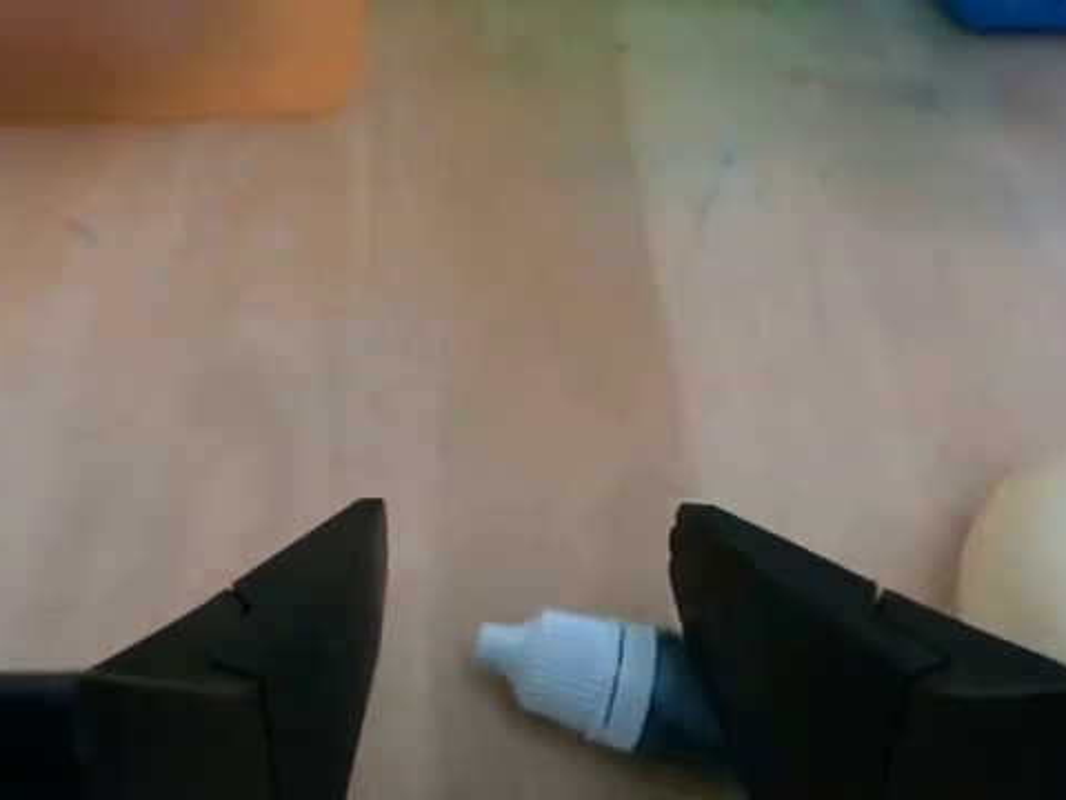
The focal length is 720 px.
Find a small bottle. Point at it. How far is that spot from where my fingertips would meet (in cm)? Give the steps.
Where the fingertips would meet: at (525, 524), depth ≈ 10.9 cm
Small bottle: at (602, 676), depth ≈ 10.0 cm
Ahead = object depth − fingertip depth = 10.0 − 10.9 = -0.9 cm
Right of the fingertips ≈ 1.0 cm
Down from the fingertips ≈ 2.0 cm
Distance = √(ahead² + right² + down²) = √((-0.9)² + 1.0² + 2.0²) = 2.4 cm
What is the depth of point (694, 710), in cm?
9.6
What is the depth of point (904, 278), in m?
0.161
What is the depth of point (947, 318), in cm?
15.5
